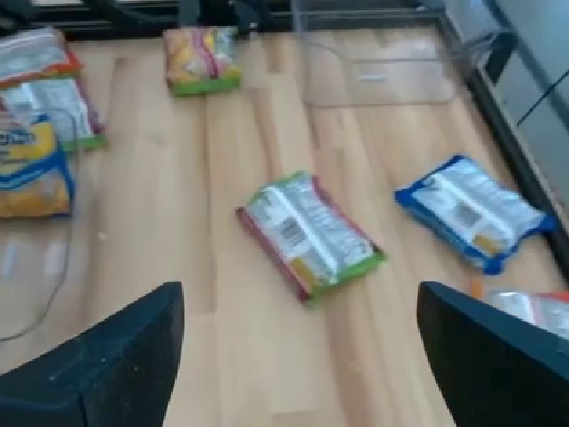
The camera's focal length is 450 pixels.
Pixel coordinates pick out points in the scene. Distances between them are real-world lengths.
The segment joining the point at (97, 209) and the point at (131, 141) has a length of 11.3 cm.
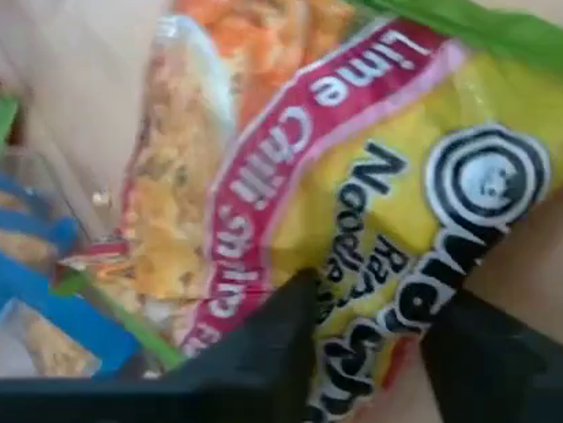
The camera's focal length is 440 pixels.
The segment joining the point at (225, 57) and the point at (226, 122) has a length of 1.7 cm.
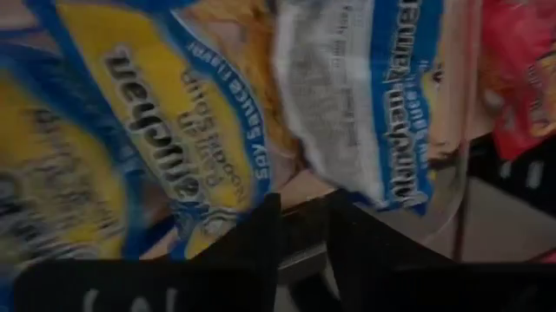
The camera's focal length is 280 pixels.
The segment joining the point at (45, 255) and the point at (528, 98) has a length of 34.0 cm.
